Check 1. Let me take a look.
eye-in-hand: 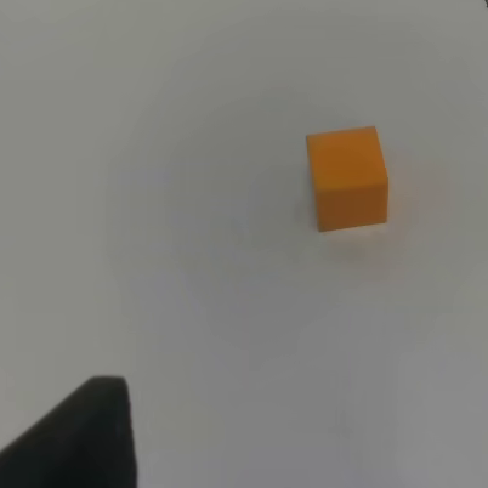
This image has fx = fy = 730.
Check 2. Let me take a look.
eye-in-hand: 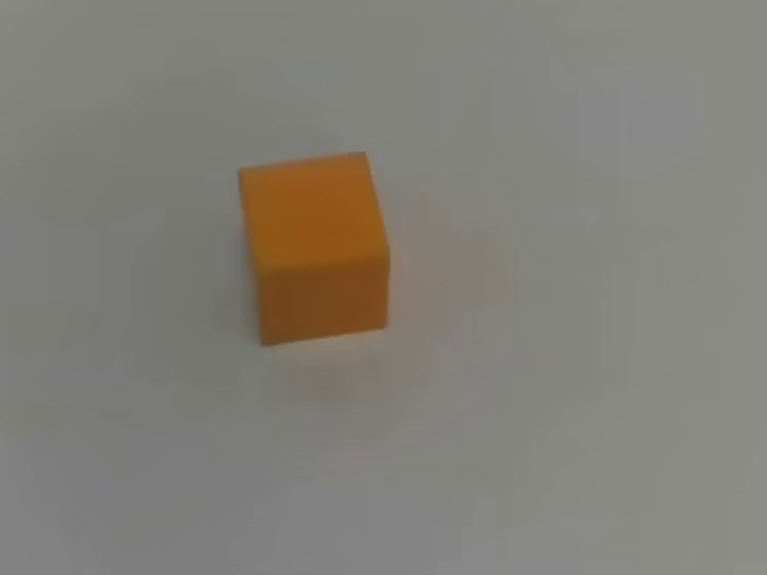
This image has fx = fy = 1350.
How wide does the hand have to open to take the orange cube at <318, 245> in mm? about 39 mm
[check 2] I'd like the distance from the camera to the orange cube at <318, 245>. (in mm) about 373 mm
